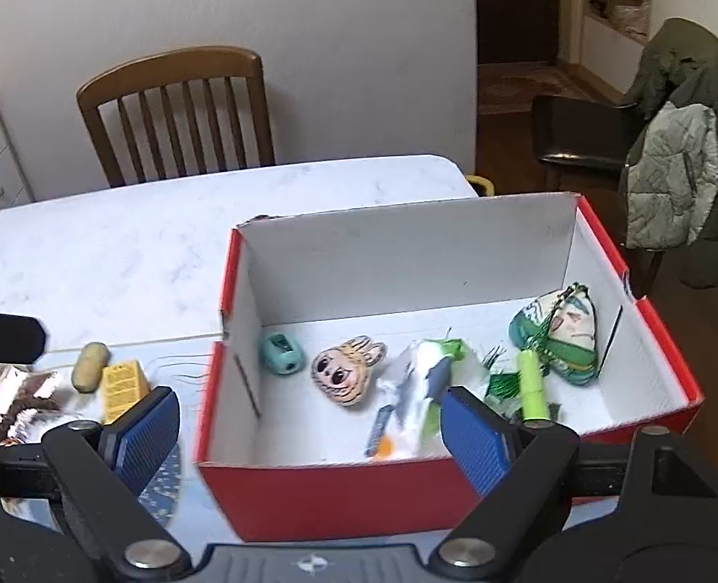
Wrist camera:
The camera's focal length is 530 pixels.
Q1. How far back from the cartoon face charm @ column 345, row 371 is the white table @ column 102, row 249 along the optical axis, in centimetres?
A1. Compared with the cartoon face charm @ column 345, row 371, the white table @ column 102, row 249 is farther from the lens by 18.7 cm.

Q2. Now find how far point column 224, row 281 is from the yellow carton @ column 123, row 382. I need it in centimetres.
A2. The yellow carton @ column 123, row 382 and point column 224, row 281 are 12.7 cm apart.

Q3. Please tell me the depth of the green pouch @ column 560, row 335 as seen from the camera. I need it in centimetres.
A3. Relative to the camera, the green pouch @ column 560, row 335 sits at a depth of 38.2 cm.

Q4. What's the camera's distance to the teal gadget @ column 282, row 353, in centimetres?
A4. The z-distance from the camera to the teal gadget @ column 282, row 353 is 42.2 cm.

Q5. How far would I have to move to get from the green pouch @ column 560, row 335 to the white table @ column 102, row 249 in a straight line, in centimetres?
A5. Straight-line distance, the green pouch @ column 560, row 335 to the white table @ column 102, row 249: 49.7 cm.

Q6. Identify the one closer to the camera: the white packet @ column 420, row 385 or the green jacket @ column 675, row 156.
A6. Measured from the camera, the closer of the white packet @ column 420, row 385 and the green jacket @ column 675, row 156 is the white packet.

Q7. Quick one: depth of the green tube @ column 532, row 385, in centimetres?
A7. From where the picture was taken, the green tube @ column 532, row 385 is about 34.6 cm away.

Q8. Where along the depth axis is the yellow carton @ column 123, row 382, counting from the camera, in centimetres?
A8. In this image, the depth of the yellow carton @ column 123, row 382 is roughly 38.8 cm.

